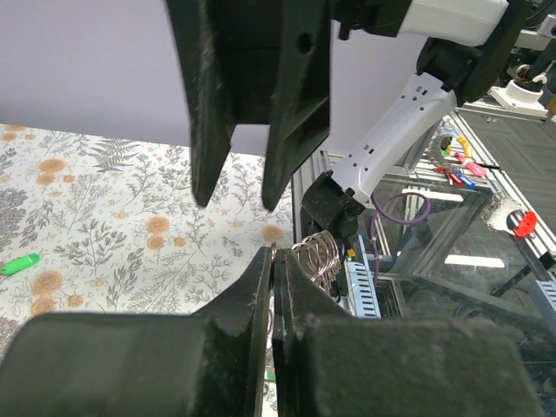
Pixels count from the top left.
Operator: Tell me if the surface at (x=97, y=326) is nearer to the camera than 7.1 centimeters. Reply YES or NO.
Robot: YES.
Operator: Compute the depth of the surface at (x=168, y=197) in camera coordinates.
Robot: 64.5 centimeters.
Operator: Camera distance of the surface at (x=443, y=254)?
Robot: 65.8 centimeters.
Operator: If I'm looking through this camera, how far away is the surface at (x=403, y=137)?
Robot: 46.4 centimeters.
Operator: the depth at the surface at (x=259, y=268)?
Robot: 11.3 centimeters.
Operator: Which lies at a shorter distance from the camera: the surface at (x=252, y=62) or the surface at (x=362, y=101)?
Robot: The surface at (x=252, y=62).
